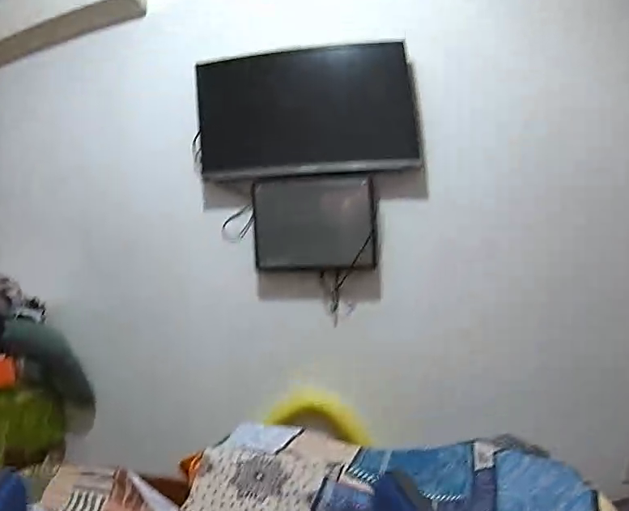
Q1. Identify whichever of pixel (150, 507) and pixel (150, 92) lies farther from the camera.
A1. pixel (150, 92)

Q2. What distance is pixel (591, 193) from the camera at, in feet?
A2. about 5.1 ft

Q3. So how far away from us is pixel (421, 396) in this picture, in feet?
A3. about 5.3 ft

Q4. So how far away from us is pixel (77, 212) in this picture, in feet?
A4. about 6.0 ft

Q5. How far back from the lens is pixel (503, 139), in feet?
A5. about 5.2 ft

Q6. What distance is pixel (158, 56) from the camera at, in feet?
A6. about 5.9 ft

